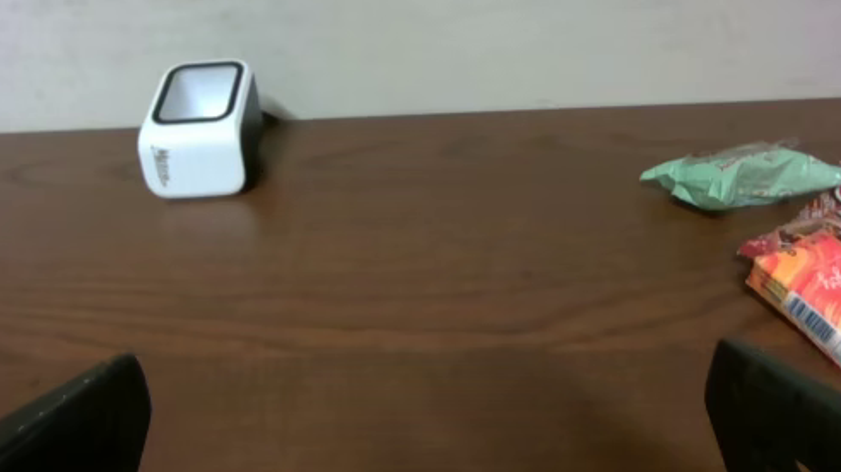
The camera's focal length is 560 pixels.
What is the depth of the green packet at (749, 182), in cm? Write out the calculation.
Actual size ≈ 4.4 cm
Edges: (745, 146), (752, 204)
Apparent size = √((752 − 745)² + (204 − 146)²) = 58 px
Distance = focal length × actual size ÷ apparent size = 560 × 4.4 ÷ 58 = 42.5 cm
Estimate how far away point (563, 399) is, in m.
0.289
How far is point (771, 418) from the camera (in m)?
0.080
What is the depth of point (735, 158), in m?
0.410
